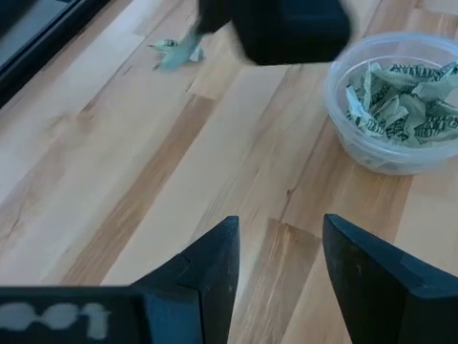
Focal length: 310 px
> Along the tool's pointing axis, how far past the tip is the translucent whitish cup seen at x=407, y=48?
0.15 metres
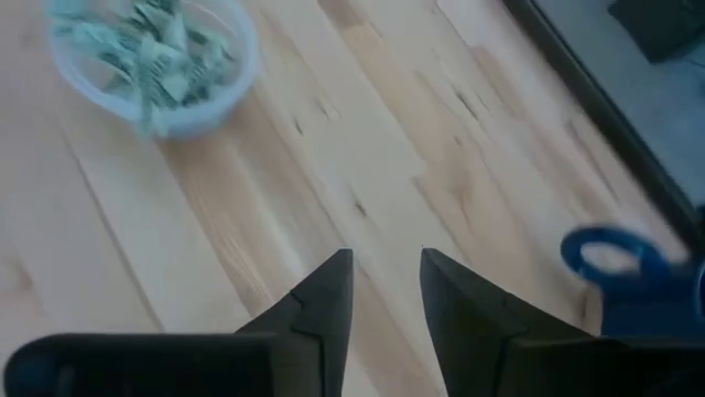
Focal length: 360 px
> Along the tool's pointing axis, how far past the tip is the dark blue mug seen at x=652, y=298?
0.11 metres
